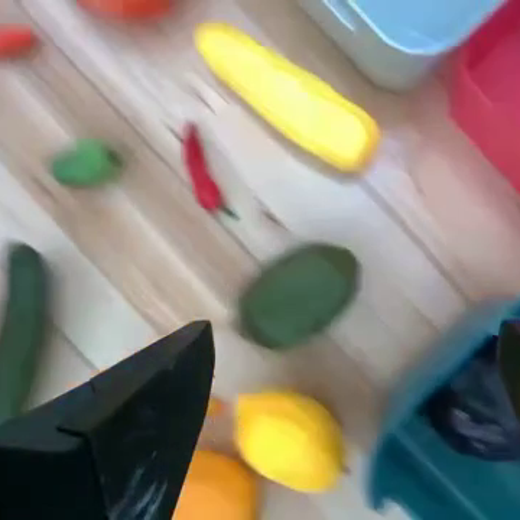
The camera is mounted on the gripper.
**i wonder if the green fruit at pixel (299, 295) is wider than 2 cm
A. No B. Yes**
B. Yes

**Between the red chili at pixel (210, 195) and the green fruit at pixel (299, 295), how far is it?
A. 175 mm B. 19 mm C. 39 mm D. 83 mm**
D. 83 mm

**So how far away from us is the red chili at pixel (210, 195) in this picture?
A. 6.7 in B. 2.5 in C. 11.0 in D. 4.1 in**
C. 11.0 in

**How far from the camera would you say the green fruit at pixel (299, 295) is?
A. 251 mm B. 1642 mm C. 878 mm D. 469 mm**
A. 251 mm

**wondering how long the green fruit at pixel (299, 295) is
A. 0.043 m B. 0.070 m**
B. 0.070 m

